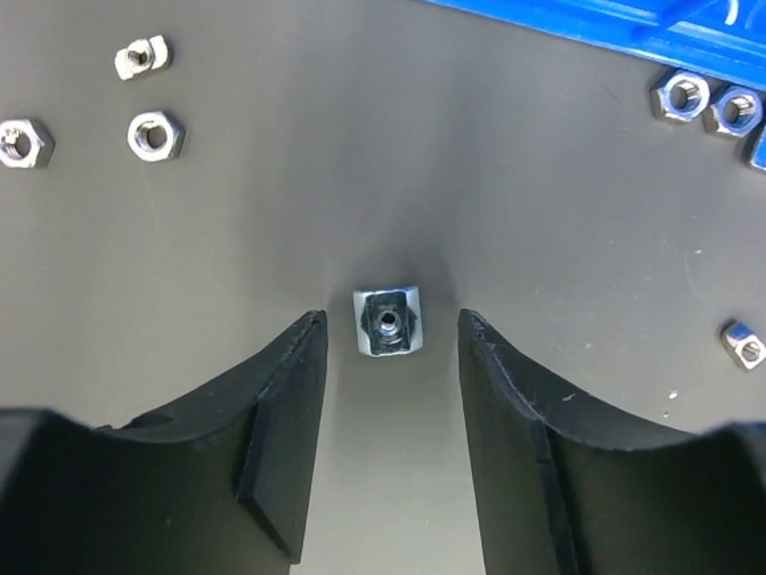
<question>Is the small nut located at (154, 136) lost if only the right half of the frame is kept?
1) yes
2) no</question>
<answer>1)</answer>
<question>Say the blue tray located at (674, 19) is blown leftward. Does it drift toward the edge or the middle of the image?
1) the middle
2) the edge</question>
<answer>1)</answer>
